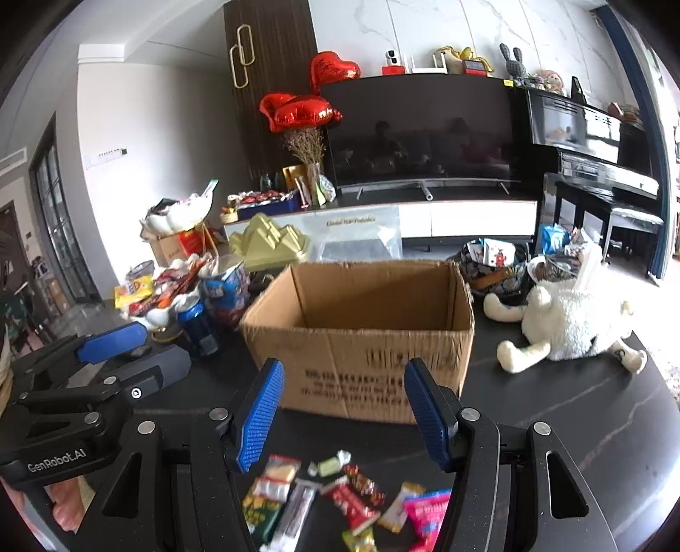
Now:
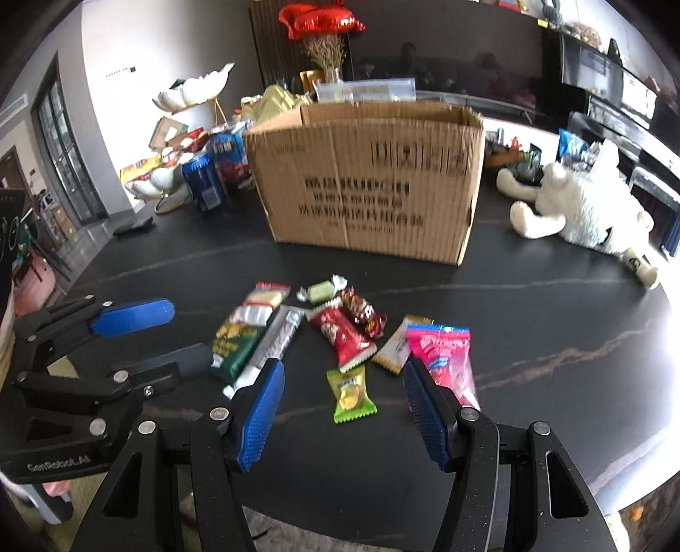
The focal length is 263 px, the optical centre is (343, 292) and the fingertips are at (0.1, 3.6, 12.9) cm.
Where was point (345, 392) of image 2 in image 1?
[359, 549]
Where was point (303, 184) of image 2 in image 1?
[303, 374]
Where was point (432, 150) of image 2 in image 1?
[423, 355]
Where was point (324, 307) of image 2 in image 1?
[334, 485]
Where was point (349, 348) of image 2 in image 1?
[358, 518]
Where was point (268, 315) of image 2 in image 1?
[287, 491]
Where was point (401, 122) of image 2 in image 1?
[395, 333]
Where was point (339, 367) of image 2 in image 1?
[351, 531]
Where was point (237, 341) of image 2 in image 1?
[263, 512]
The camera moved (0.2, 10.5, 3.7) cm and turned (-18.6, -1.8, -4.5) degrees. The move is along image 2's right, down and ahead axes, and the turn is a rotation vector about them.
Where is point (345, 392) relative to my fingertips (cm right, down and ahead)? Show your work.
Match in image 1: (359, 549)
Lens distortion: too large to triangulate
Depth ≈ 18.5 cm
Right of the camera ≈ 0.1 cm
Down from the camera ≈ 7.5 cm
From the fingertips = (right, down, depth) − fingertips = (0.1, 7.5, 18.5) − (0.1, 3.6, 12.9) = (0.0, 3.9, 5.6) cm
Between the fingers? no
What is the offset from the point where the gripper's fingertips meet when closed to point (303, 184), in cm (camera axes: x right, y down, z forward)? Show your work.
Match in image 1: (303, 374)
Lens distortion: too large to triangulate
Depth ≈ 24.9 cm
Right of the camera ≈ -4.1 cm
Down from the camera ≈ -10.9 cm
From the fingertips = (right, down, depth) − fingertips = (-4.1, -10.9, 24.9) − (0.1, 3.6, 12.9) = (-4.2, -14.5, 12.0) cm
Between the fingers? no
